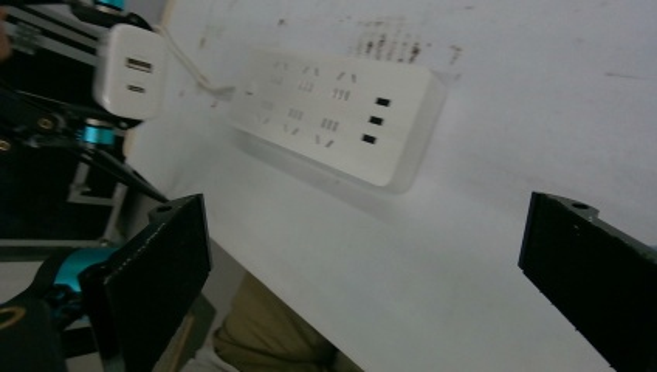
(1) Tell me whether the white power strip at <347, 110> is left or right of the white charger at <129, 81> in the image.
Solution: right
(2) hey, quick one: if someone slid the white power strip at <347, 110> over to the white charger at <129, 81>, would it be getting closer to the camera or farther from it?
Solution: closer
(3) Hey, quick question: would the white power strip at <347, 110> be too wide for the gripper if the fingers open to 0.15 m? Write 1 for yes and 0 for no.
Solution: 0
